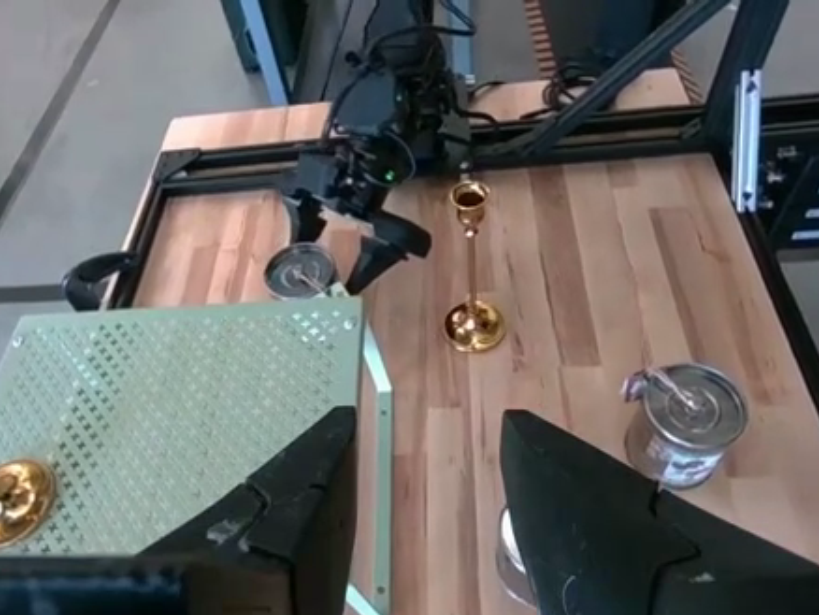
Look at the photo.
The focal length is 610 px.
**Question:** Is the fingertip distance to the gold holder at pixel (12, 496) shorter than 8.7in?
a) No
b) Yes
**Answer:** a

